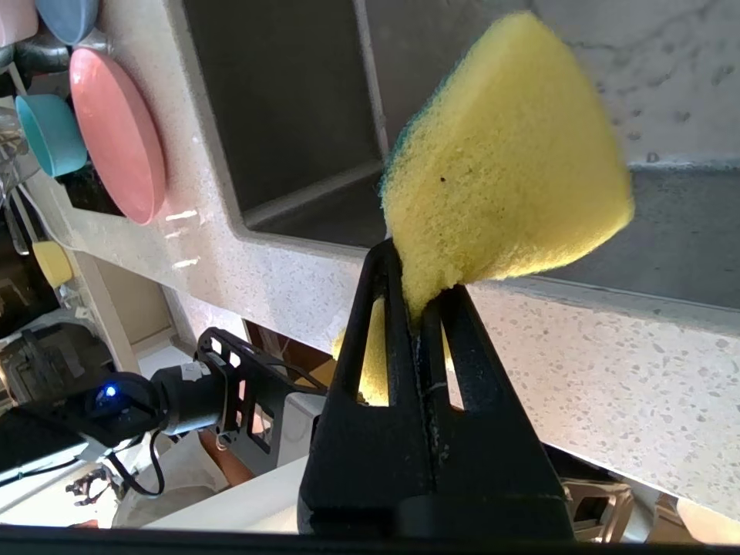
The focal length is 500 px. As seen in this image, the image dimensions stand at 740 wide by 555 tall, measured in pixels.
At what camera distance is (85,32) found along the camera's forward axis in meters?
0.520

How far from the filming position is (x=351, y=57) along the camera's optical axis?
56.5 cm

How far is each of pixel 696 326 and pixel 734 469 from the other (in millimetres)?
71

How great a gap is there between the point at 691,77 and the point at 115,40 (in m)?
0.543

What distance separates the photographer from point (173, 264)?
665 millimetres

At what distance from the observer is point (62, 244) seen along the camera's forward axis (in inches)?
45.94

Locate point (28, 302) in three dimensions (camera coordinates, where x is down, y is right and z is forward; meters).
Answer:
(0.068, -0.929, 1.318)

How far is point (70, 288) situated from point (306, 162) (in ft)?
3.490

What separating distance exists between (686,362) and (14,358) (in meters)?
1.448

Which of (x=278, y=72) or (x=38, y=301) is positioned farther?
(x=38, y=301)

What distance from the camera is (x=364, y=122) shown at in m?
0.593

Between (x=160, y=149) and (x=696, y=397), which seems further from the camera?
(x=160, y=149)

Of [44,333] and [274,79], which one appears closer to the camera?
[274,79]

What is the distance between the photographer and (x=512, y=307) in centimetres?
28.1

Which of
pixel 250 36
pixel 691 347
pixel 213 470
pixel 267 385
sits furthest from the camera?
pixel 213 470

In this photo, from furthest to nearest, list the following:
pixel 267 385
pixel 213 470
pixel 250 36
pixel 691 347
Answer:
pixel 213 470 → pixel 267 385 → pixel 250 36 → pixel 691 347

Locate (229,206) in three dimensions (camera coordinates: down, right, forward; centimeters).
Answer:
(-7.2, -14.3, 49.9)

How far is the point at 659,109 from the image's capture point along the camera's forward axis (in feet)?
1.256

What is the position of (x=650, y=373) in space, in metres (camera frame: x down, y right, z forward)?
(0.046, 0.133, 0.237)

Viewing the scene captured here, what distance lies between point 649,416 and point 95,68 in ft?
1.950

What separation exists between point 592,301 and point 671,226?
100mm

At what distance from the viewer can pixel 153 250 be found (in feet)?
2.317

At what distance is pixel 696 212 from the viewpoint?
1.026 feet
